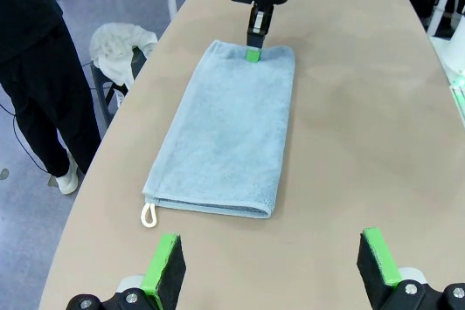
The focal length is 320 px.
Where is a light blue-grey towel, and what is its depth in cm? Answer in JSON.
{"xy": [220, 157], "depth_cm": 43.8}
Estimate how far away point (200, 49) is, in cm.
59.3
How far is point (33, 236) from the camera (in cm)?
121.1
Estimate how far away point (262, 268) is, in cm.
34.9
